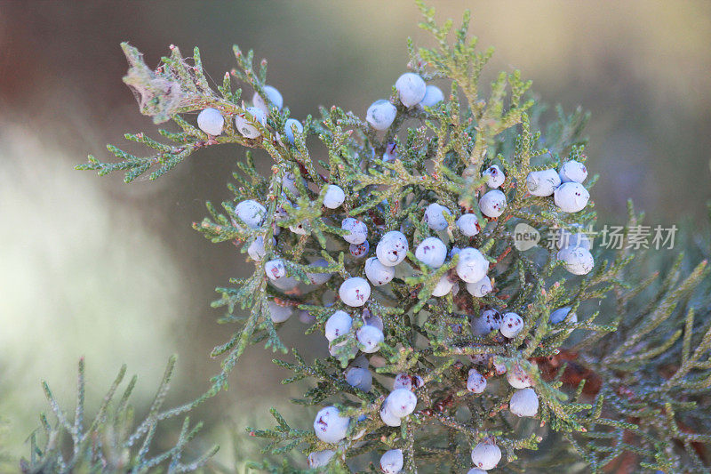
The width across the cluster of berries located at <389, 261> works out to 10.6 cm.
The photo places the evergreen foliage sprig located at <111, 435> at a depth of 15.8 cm.
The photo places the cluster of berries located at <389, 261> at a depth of 17.2 cm.
